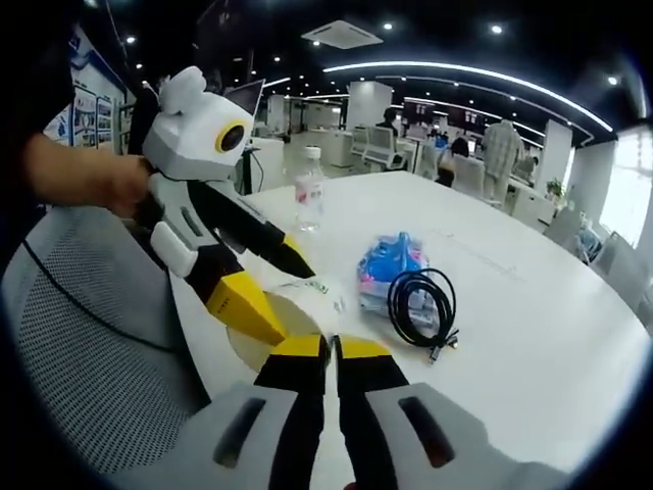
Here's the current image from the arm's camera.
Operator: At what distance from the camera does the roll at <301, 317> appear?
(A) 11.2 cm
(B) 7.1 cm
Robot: A
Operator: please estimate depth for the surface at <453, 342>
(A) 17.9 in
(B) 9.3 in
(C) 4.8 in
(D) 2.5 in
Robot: B
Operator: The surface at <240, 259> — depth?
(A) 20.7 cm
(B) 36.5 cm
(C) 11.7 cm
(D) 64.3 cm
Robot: B
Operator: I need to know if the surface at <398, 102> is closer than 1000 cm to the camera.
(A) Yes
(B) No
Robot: A
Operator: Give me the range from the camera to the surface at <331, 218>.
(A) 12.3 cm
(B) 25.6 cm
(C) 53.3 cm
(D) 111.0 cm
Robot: C
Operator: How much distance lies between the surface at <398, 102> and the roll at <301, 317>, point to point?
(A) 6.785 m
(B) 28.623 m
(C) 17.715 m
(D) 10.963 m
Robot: A
